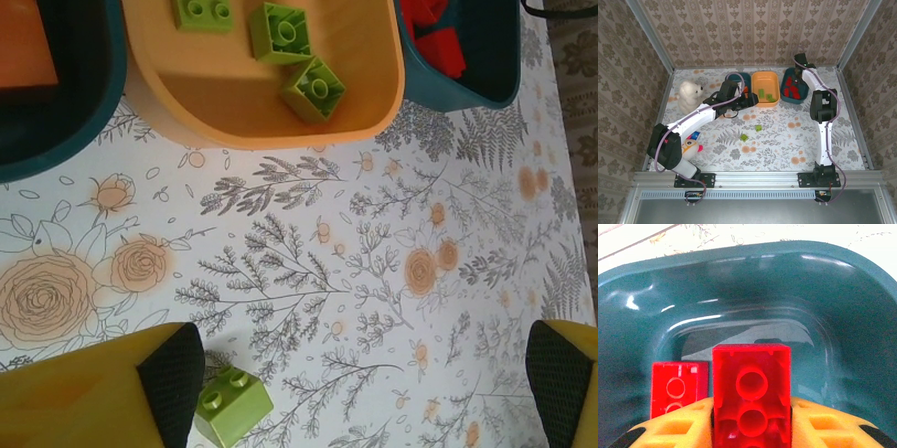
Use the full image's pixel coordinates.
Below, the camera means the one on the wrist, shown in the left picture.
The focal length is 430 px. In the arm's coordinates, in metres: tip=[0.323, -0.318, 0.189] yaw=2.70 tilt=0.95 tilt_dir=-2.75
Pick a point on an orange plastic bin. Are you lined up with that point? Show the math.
Orange plastic bin: pixel (359, 30)
Where the gripper would land, going straight down: (135, 301)
Offset right in the image ≈ 0.112 m
Offset up in the image ≈ 0.172 m
Image right, in the arm's axes = (cos(yaw), sin(yaw)) = (cos(2.70), sin(2.70)) = (-0.904, 0.427)
Image up, in the arm's axes = (-sin(yaw), cos(yaw)) = (-0.427, -0.904)
Move = offset right · image right + offset up · image up = 0.112 · (-0.904, 0.427) + 0.172 · (-0.427, -0.904) = (-0.175, -0.108) m
Goal = tip + move = (0.323, -0.318) + (-0.175, -0.108) = (0.148, -0.426) m
Length of the move = √((-0.175)² + (-0.108)²) = 0.206 m
Lined up (within 0.02 m)? 0.206 ≥ 0.02, so no
